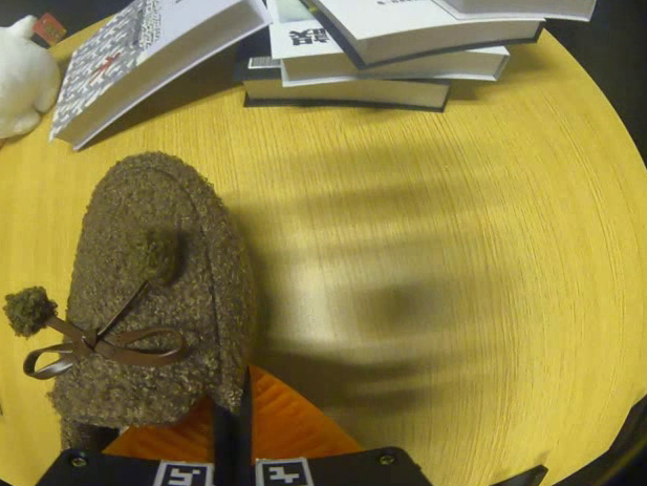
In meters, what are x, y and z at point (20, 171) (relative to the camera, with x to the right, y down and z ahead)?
(-0.358, -0.102, 0.288)

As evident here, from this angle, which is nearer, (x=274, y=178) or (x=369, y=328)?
(x=369, y=328)

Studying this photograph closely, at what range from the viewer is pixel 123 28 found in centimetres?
24.3

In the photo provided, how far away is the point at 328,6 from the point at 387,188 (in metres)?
0.15

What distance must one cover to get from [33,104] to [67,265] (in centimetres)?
25.6

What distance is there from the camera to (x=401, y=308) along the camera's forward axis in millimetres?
225

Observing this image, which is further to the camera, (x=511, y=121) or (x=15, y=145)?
(x=15, y=145)

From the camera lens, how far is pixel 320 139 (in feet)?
0.85

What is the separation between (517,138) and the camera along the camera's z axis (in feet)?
0.81

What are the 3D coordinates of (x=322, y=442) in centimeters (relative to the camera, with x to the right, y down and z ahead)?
(0.4, 6.8, 8.8)

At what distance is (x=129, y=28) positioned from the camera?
0.23 metres

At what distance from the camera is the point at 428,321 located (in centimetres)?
22.1

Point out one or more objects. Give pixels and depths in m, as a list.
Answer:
- bottom book (339, 92): 0.249 m

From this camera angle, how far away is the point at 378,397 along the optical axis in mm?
211

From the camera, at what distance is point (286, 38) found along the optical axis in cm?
20.1

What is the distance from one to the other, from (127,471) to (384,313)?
0.19m

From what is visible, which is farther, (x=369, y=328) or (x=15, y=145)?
(x=15, y=145)

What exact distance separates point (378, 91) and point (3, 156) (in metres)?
0.47
